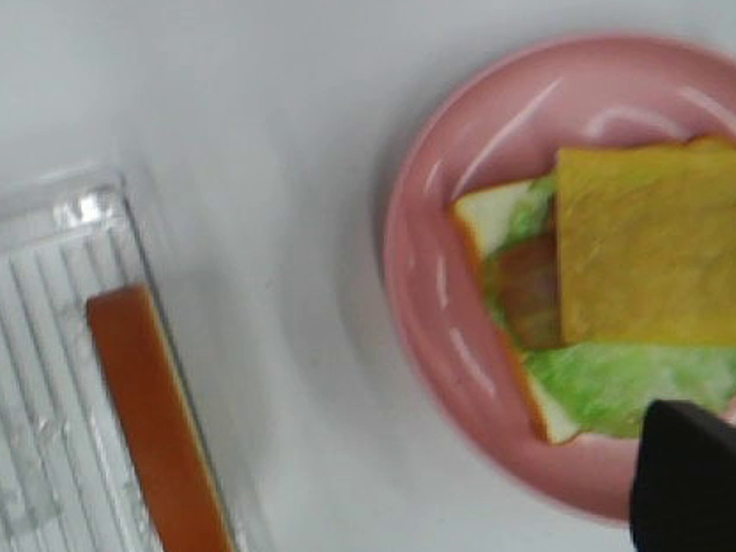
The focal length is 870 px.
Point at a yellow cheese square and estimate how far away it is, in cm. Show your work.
Position in the image: (669, 232)
Opposite edges: (666, 341), (671, 146)
Size in pixels = sqrt((671 - 666)^2 + (341 - 146)^2) = 195 px
True size ≈ 7.9 cm
Distance from the camera = focal length * true size / size in pixels = 870 * 7.9 / 195 = 35.2 cm
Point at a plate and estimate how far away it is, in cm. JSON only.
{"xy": [590, 91], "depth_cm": 39.0}
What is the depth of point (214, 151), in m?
0.390
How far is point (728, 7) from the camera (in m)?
0.408
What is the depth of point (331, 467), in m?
0.372
